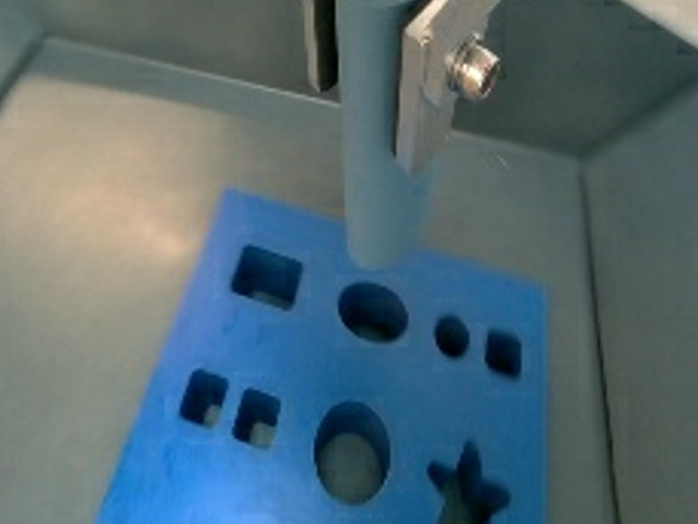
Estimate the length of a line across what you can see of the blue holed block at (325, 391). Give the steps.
Physical span ≈ 23.5 cm
Endpoints: (147, 391), (544, 391)
Apparent span = 544 - 147 = 397 px
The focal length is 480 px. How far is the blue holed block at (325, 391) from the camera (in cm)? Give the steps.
Depth = focal length · physical span / apparent span = 480 · 23.5 / 397 = 28.4 cm
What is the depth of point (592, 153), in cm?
42.9
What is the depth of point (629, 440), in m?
0.311
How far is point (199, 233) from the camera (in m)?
0.382
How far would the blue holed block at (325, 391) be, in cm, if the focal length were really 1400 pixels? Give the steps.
Depth = focal length · physical span / apparent span = 1400 · 23.5 / 397 = 82.9 cm
